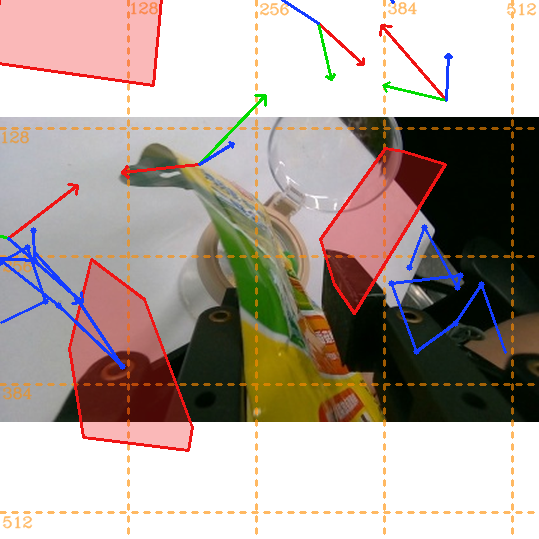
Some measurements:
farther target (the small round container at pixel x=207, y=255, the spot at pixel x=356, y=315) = small round container at pixel x=207, y=255
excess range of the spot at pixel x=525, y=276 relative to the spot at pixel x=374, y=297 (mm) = 329
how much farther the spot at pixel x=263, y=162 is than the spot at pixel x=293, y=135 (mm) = 168
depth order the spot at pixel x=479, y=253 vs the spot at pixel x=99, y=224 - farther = spot at pixel x=479, y=253
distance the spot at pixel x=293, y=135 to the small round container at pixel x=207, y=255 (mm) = 90
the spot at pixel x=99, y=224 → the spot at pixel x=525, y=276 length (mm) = 554
